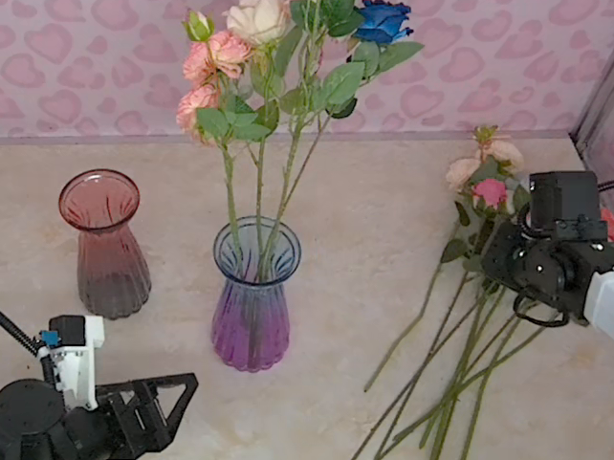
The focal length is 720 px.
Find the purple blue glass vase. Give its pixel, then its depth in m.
(257, 256), 0.870 m
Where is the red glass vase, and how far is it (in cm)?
(114, 280), 93.9 cm
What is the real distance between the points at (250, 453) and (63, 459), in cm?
36.1
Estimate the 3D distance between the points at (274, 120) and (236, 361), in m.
0.327
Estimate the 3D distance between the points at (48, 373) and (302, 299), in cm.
46.2
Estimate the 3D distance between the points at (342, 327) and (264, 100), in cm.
37.9
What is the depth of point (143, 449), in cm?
66.7
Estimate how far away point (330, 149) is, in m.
1.253
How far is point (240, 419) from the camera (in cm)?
91.7
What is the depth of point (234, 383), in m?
0.949
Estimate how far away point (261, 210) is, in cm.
83.5
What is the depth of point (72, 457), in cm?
64.4
